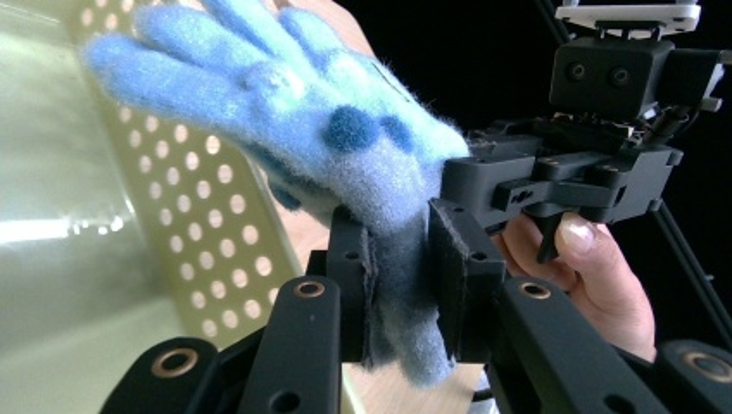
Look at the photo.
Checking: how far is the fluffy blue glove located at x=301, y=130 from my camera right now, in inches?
It's 3.3 in away.
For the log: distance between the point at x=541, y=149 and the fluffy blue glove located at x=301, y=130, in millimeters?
roughly 138 mm
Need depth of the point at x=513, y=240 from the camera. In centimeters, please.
Close to 19.8 cm.
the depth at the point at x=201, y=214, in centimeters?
I'd estimate 17.9 cm.
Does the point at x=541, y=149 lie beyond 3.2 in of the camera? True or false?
True.
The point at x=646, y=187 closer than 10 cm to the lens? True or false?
False.
